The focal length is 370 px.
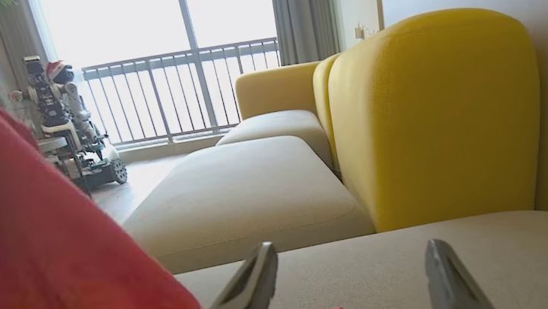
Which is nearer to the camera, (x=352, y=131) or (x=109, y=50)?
(x=352, y=131)

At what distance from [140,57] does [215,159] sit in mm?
2487

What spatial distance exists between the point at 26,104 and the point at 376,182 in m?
2.686

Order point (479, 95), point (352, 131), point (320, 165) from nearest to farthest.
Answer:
point (479, 95), point (352, 131), point (320, 165)

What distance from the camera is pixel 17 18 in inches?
128.09

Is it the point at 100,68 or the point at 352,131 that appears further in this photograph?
the point at 100,68

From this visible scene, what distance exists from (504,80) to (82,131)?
2762 millimetres

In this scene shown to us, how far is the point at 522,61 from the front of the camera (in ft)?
1.844

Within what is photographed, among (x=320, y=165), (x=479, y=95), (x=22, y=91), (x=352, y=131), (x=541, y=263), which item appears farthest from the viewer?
(x=22, y=91)

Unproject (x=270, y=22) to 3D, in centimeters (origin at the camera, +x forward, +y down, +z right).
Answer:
(341.6, -113.8, -1.1)

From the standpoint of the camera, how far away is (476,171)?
0.611 metres

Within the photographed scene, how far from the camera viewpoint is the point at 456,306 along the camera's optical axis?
7.5 centimetres

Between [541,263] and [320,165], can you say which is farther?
[320,165]

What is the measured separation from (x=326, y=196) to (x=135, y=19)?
3175mm

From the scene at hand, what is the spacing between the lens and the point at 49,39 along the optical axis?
3.489m

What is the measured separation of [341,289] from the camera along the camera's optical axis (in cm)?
38.5

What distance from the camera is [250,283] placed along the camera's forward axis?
0.311 feet

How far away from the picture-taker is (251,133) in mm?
1945

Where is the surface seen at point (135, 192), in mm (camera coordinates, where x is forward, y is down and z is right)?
(2631, 258, -889)

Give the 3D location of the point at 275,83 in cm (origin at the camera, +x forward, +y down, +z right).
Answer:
(268.4, -48.6, 2.5)

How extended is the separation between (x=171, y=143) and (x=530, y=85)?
3357mm

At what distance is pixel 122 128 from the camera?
3701mm

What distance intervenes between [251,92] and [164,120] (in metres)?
1.202
